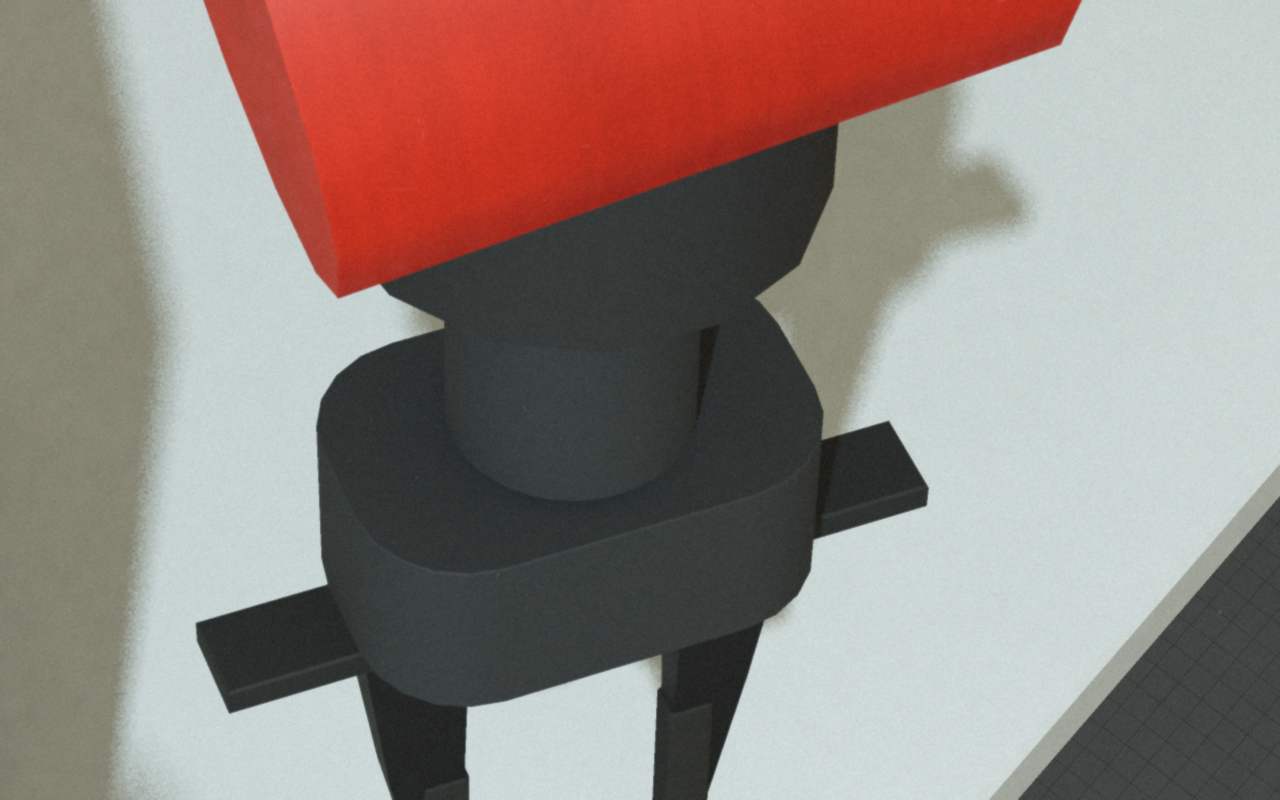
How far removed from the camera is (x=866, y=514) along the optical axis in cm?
82.7

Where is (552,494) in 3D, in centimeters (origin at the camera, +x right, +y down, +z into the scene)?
(-1.4, 1.6, 77.2)

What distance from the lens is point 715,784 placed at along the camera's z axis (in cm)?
102.4

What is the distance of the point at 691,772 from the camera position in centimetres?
87.1

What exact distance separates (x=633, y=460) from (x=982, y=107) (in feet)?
1.13

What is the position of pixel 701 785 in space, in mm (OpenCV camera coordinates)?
(12, 72, 876)

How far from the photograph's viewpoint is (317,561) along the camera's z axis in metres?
1.05

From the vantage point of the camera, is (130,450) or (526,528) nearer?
(526,528)

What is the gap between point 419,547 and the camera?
769 mm

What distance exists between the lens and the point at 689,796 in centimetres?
87.7

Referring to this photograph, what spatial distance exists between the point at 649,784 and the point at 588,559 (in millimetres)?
258

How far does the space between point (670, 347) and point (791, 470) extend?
3.9 centimetres

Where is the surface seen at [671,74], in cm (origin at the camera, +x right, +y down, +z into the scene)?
(0.4, -4.6, 66.0)

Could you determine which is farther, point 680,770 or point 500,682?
point 680,770

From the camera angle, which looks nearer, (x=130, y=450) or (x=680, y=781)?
(x=680, y=781)

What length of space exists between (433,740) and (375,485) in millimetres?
72

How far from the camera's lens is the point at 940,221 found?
108.1 centimetres

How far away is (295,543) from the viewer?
1.05m

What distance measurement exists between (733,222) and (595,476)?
7.6 cm

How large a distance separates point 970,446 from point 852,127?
8.6cm

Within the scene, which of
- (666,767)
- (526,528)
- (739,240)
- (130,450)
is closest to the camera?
(739,240)

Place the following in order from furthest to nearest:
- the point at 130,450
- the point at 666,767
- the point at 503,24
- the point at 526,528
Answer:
the point at 130,450, the point at 666,767, the point at 526,528, the point at 503,24

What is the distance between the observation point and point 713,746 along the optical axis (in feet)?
2.85
